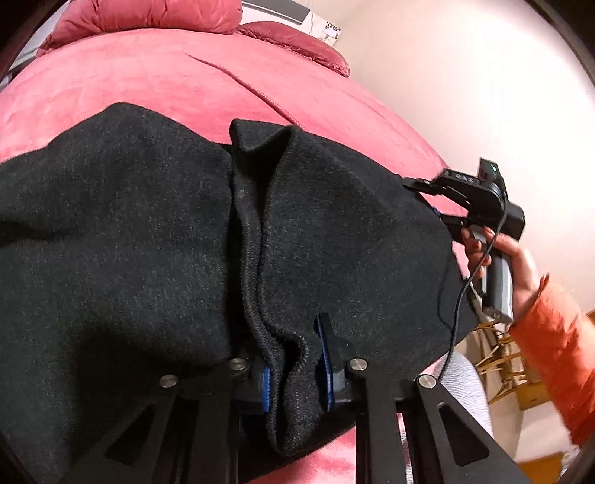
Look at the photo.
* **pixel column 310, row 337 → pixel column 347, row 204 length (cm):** 8
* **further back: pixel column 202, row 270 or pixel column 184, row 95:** pixel column 184, row 95
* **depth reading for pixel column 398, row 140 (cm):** 52
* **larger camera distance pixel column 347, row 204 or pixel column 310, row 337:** pixel column 347, row 204
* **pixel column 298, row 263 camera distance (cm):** 12
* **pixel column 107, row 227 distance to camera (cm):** 8
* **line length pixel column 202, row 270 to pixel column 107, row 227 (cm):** 6
